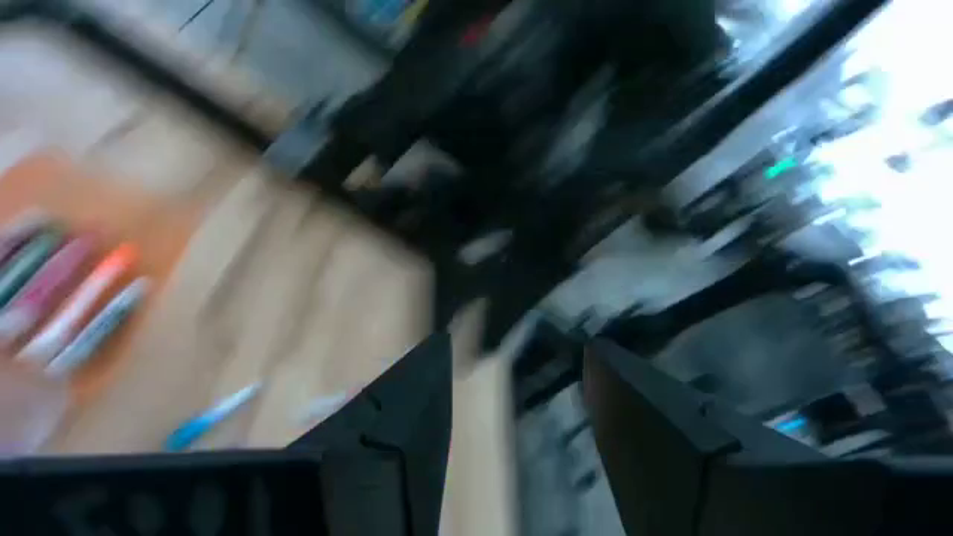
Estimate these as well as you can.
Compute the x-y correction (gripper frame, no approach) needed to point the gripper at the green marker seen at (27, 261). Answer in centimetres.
left 36.5 cm; down 6.3 cm

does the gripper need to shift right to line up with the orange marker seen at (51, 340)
no

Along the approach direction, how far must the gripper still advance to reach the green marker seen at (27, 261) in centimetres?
around 25.5 cm

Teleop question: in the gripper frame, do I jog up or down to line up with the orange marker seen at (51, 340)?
down

